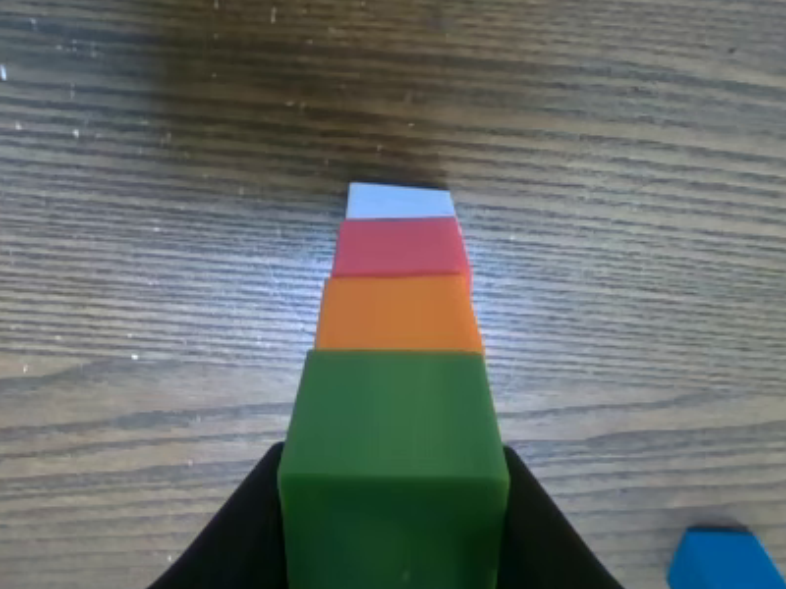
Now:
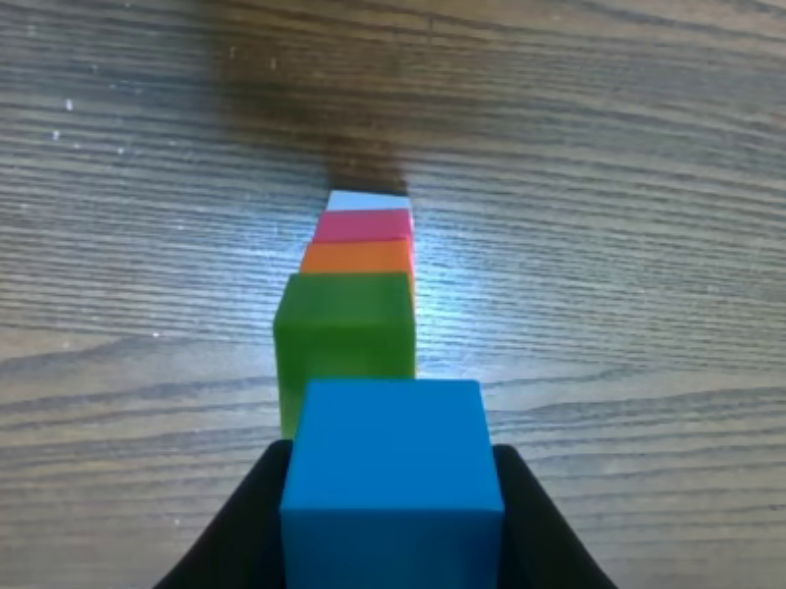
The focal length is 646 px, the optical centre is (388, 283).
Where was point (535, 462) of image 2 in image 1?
[588, 493]
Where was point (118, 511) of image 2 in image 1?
[102, 547]
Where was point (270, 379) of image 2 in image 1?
[274, 407]
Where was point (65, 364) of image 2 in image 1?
[26, 390]
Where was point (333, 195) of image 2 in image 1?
[352, 189]
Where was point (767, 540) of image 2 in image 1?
out of view
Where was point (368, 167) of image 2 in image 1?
[398, 153]
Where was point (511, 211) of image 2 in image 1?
[580, 208]
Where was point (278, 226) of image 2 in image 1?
[281, 227]
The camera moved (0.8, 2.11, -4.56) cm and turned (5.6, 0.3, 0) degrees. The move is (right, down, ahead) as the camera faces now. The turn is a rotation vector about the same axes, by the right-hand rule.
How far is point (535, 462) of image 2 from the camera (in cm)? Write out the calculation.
Same point in image 1: (588, 493)
Lens distortion: small
Without the rotation = (588, 493) rotated by (-5.6, -0.3, 0) degrees = (592, 565)
Shift in y = 565 - 462 = 103 px
Pixels from centre = 565 - 283 = 282 px
Depth = (focal length * move down - pixels from centre * move ahead) / shift = (646 * 2.11 - 282 * (-4.56)) / 103 = (1363.06 - (-1285.92)) / 103 = 2648.98 / 103 = 25.7 cm
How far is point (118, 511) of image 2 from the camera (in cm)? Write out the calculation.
Same point in image 1: (102, 547)
Lens distortion: small
Without the rotation = (102, 547) rotated by (-5.6, -0.3, 0) degrees = (84, 625)
Shift in y = 625 - 511 = 114 px
Pixels from centre = 625 - 283 = 342 px
Depth = (focal length * move down - pixels from centre * move ahead) / shift = (646 * 2.11 - 342 * (-4.56)) / 114 = (1363.06 - (-1559.52)) / 114 = 2922.58 / 114 = 25.6 cm
